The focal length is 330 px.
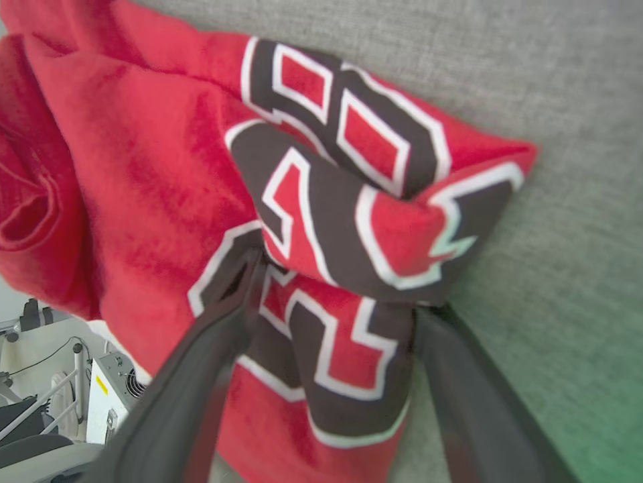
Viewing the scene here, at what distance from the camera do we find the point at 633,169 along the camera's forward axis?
0.182 ft

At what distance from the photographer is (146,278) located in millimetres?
123

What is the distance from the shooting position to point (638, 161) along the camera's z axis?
5.5 centimetres

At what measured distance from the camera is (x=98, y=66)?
122 mm

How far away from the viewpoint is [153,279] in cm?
12.2

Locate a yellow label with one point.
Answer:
(100, 382)

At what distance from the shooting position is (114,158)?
0.410 feet
